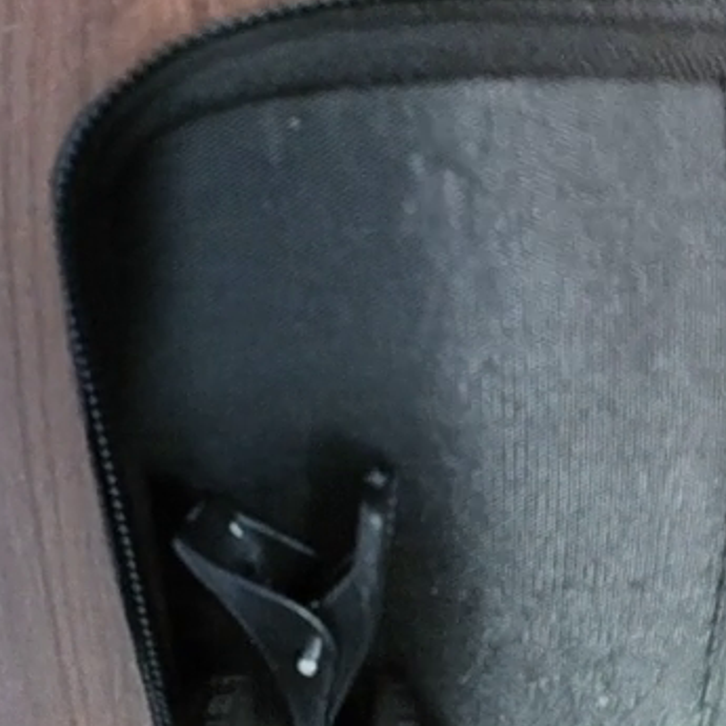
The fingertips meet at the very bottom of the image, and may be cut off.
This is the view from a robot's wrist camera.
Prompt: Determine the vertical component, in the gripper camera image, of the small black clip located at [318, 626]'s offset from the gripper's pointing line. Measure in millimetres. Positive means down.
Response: -21

